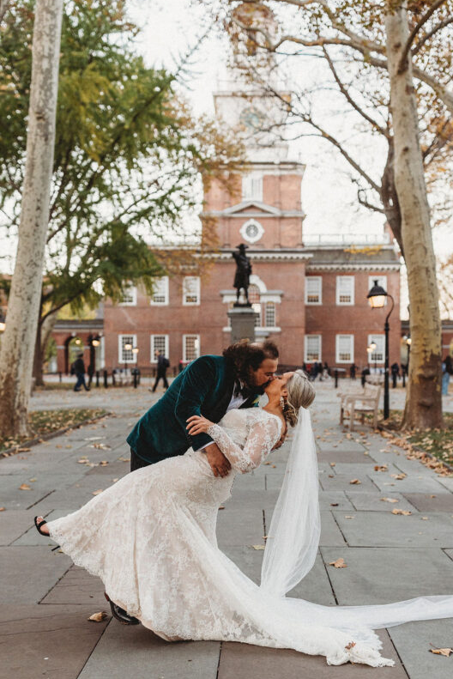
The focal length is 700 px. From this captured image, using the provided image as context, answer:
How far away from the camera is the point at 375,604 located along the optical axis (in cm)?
422

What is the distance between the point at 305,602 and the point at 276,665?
2.51ft

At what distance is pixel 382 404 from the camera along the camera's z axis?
2309 centimetres

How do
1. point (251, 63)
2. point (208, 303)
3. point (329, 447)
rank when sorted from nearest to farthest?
point (329, 447)
point (251, 63)
point (208, 303)

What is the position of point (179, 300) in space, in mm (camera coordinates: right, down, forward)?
(-3580, -2940, 54166)

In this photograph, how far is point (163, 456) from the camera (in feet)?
12.7

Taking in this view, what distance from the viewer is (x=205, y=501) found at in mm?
3813

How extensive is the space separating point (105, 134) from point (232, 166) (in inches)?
282

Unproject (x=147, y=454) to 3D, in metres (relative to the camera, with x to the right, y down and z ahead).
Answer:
(-0.44, 0.64, 3.90)

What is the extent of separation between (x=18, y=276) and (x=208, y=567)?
9407mm

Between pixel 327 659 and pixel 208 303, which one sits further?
pixel 208 303

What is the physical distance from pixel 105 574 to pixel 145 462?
0.64 m

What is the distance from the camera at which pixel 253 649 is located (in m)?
3.58

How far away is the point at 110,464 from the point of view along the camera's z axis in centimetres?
986

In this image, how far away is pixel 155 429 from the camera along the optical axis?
386cm

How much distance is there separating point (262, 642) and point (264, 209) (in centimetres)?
4934

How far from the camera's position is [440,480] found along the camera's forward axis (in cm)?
878

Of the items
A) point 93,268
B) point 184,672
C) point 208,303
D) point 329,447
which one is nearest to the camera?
point 184,672

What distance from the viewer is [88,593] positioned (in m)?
4.52

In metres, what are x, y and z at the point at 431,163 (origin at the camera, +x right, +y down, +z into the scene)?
(6.55, -5.62, 22.66)

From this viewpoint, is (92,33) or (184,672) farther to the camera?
(92,33)

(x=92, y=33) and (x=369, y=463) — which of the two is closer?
(x=369, y=463)

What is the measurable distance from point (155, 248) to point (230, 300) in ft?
45.3
